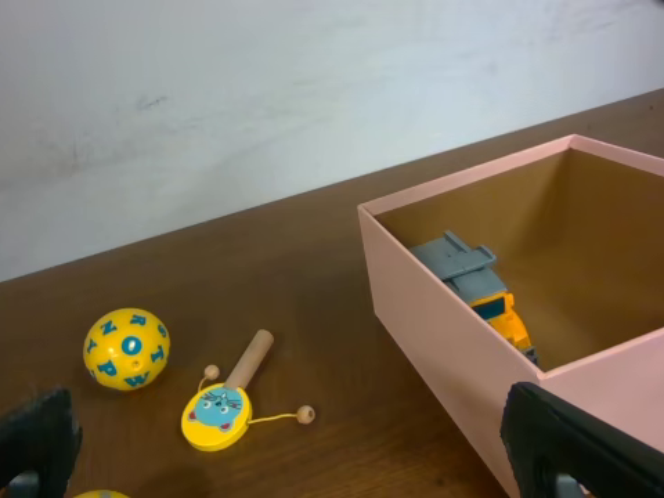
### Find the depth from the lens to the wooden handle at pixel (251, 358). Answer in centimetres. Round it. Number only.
34

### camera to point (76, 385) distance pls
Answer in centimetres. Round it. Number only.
37

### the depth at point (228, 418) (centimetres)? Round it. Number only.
30

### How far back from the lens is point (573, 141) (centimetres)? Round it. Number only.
37

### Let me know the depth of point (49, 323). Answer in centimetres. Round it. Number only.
46

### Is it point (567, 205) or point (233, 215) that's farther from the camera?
point (233, 215)

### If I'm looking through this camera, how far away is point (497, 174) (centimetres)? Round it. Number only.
36

